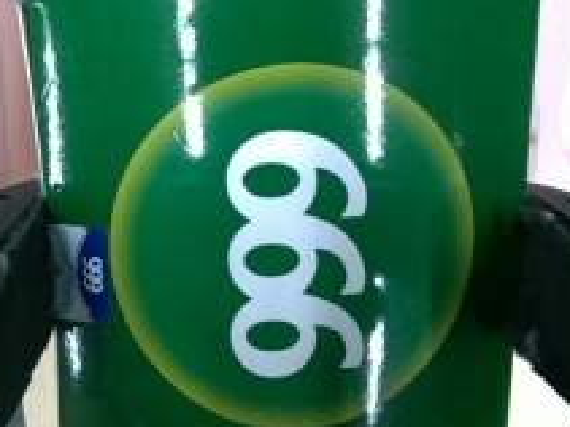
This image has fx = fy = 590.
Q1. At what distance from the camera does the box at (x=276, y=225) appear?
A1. 0.082 metres

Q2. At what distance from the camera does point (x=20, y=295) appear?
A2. 0.077 metres

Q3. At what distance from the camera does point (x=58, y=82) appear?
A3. 0.078 metres

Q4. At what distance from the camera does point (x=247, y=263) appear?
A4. 0.083 metres

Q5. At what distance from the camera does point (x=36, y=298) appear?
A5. 0.083 metres

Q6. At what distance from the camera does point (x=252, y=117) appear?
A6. 0.078 metres

